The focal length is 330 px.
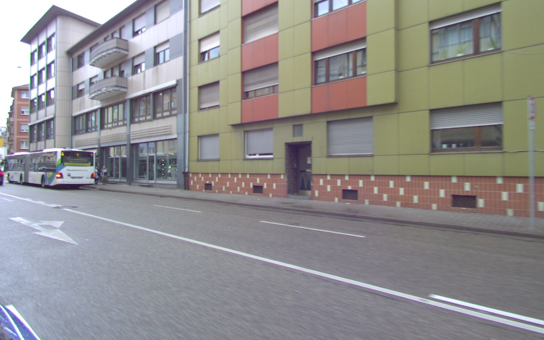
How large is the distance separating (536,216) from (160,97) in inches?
946

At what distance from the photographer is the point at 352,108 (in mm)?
13273

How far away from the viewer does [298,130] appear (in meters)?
15.3

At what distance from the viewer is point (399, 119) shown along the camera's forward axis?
12.0 m

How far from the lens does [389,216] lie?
993cm

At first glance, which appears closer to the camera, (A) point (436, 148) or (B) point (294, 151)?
(A) point (436, 148)

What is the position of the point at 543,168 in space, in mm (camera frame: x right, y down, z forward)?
(7781, -47, 9371)

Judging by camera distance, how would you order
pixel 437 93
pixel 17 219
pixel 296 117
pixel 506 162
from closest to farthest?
pixel 17 219, pixel 506 162, pixel 437 93, pixel 296 117

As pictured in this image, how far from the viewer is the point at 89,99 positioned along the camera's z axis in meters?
29.3

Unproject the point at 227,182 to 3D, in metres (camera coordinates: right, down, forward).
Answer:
(-2.49, 0.67, 18.53)

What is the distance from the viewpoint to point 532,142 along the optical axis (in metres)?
9.49

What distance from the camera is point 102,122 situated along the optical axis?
30442mm

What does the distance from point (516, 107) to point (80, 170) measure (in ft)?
83.2

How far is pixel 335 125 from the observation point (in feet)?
46.0

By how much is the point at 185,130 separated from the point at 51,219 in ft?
41.8

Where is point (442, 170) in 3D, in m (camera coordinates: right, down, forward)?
(5.81, 0.03, 11.10)

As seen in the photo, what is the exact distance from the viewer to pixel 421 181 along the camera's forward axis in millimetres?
11629

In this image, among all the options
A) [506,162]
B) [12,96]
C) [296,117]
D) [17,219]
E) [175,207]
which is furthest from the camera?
[12,96]

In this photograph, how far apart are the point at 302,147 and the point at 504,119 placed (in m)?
8.27

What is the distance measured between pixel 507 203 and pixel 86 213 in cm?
1309

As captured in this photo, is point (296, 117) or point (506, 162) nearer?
point (506, 162)

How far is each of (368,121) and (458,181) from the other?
3882mm

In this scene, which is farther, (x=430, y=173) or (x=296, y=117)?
(x=296, y=117)
